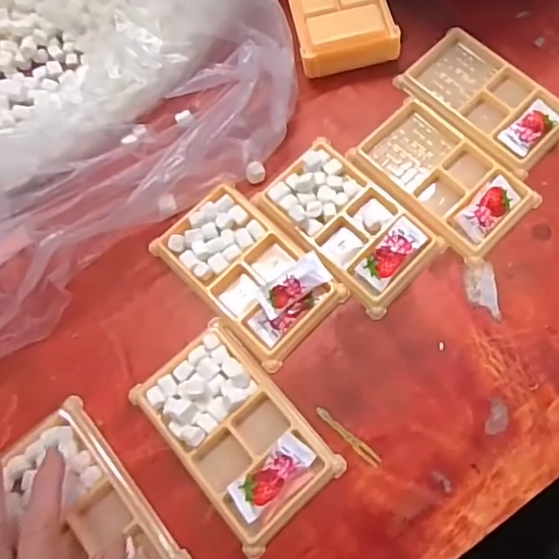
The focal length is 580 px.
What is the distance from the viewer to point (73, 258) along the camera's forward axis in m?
0.425

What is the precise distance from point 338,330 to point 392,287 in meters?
0.050

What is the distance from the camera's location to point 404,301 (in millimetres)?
426

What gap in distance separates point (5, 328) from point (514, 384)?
36.5 centimetres

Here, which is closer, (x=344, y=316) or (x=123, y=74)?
(x=344, y=316)

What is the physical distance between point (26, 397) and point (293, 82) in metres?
0.310

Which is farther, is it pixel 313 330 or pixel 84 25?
pixel 84 25

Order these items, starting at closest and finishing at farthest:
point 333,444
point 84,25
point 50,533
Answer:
point 50,533, point 333,444, point 84,25

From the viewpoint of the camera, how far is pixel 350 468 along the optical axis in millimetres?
401

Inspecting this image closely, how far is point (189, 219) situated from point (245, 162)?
0.210ft

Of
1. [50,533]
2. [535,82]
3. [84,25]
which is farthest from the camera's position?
[84,25]

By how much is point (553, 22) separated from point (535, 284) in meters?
0.249

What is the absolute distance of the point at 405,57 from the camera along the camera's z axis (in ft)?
1.608

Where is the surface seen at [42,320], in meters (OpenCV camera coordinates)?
(-0.171, 0.028, 0.469)

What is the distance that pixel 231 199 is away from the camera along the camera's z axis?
1.524 feet

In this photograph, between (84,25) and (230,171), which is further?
(84,25)

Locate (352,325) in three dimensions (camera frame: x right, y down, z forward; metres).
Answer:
(0.056, 0.033, 0.428)

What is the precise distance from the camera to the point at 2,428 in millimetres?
458

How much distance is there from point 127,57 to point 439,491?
408mm

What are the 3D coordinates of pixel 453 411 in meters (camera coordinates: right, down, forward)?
(0.121, 0.091, 0.398)

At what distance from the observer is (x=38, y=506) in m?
0.378

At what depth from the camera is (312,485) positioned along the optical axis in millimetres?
396

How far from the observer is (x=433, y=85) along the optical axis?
0.480 m
